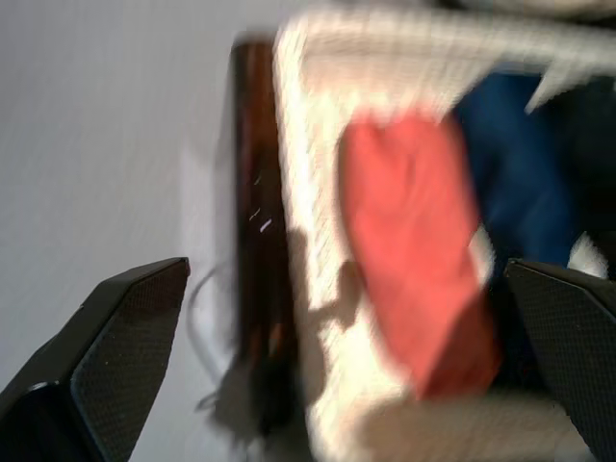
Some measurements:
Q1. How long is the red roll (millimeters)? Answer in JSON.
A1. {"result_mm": 225}

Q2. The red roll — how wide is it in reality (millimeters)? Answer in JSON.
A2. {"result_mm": 88}

